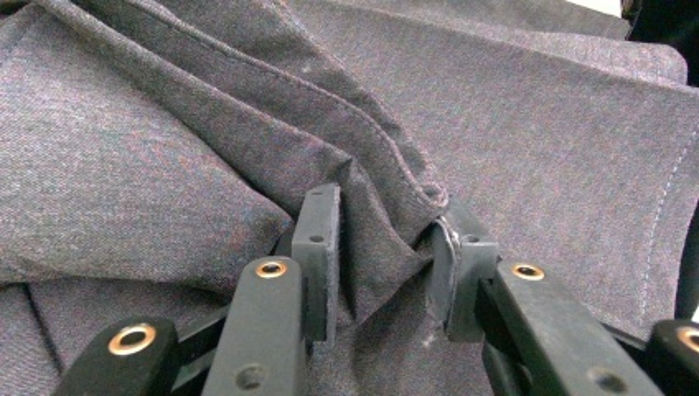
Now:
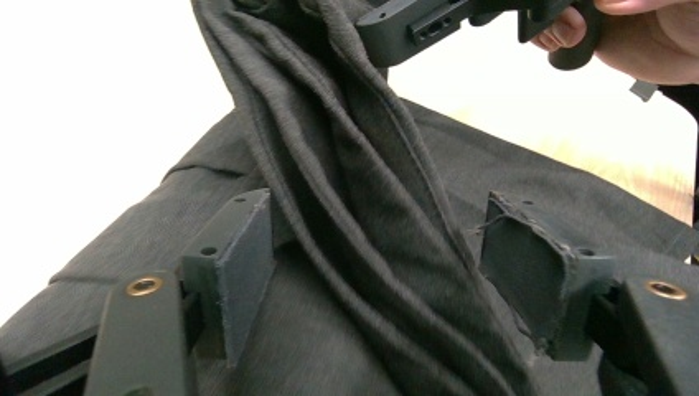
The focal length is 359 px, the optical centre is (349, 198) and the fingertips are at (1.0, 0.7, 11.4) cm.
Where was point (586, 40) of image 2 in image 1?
out of view
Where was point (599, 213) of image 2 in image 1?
[521, 23]
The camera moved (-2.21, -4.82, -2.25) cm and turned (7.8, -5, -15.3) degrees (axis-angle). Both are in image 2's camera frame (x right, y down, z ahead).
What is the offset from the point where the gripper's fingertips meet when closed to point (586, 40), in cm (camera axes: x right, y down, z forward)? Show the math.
Match in image 1: out of view, so can't triangulate
Depth by eye: about 17.4 cm
Right of the camera = (x - centre x) * depth / focal length = (586 - 349) * 17.4 / 359 = 11.5 cm
Down from the camera = (y - centre y) * depth / focal length = (40 - 198) * 17.4 / 359 = -7.7 cm
From the fingertips = (right, down, depth) - fingertips = (11.5, -7.7, 17.4) - (1.0, 0.7, 11.4) = (10.5, -8.4, 6.0) cm
Is that point where the fingertips would close? no
